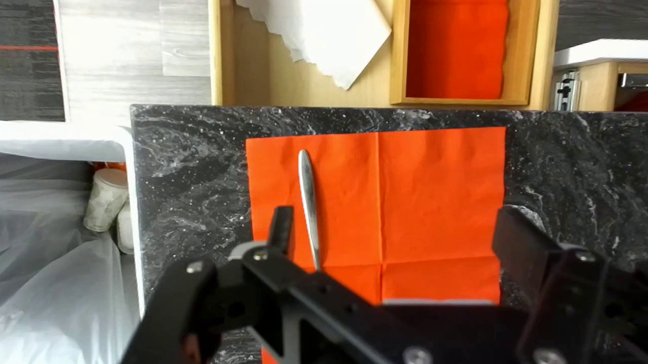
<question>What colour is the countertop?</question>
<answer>Black with white marbling</answer>
<question>Work out whether the surface at [104, 317] or the surface at [171, 327] is the more distant one.</question>
<answer>the surface at [104, 317]</answer>
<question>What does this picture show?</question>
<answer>A gripper is held over a dark marbled counter where a slim silver utensil lies on an unfolded orange napkin.</answer>
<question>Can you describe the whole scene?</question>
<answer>A creased orange napkin with a silver utensil on it is spread on a dark speckled counter, with black gripper parts in the foreground. Beyond the counter is an open wooden drawer holding something white and papery and a smaller wooden box with an orange inside. To the left is a white-rimmed bin with a translucent liner, near a pale wood-look floor.</answer>
<question>Order the lined bin at [66, 132] and the surface at [401, 166] by distance to the camera: which is closest?</question>
<answer>the surface at [401, 166]</answer>
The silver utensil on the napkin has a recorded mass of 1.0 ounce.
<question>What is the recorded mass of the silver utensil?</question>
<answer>The silver utensil's recorded mass is 1.0 ounce.</answer>
